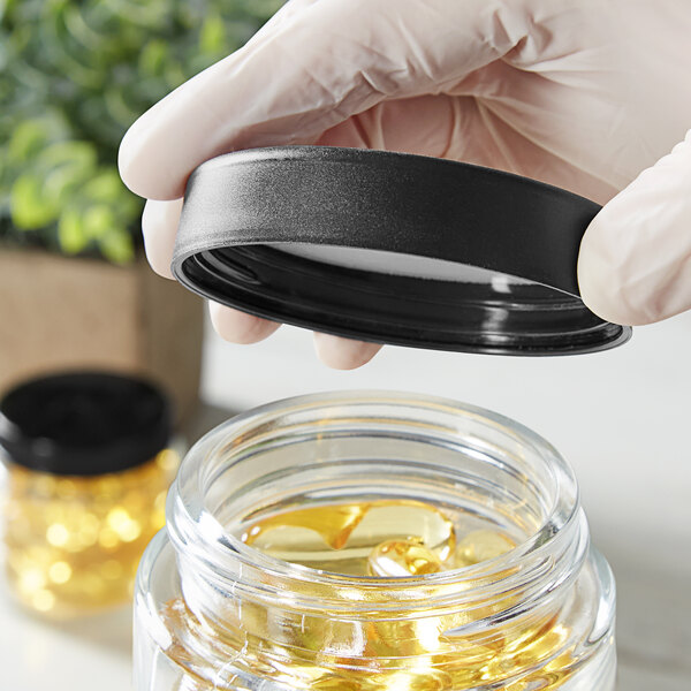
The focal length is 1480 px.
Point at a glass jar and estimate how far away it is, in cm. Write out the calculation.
Location: (373, 617)
Opposite edges: (145, 559), (605, 562)
Size in the image = √((605 - 145)² + (562 - 559)²) = 460 px
Real size ≈ 7.3 cm
Distance = focal length × real size / size in the image = 1480 × 7.3 / 460 = 23.5 cm
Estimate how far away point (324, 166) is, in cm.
21.4
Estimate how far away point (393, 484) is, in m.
0.266
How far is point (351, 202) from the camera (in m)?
0.211
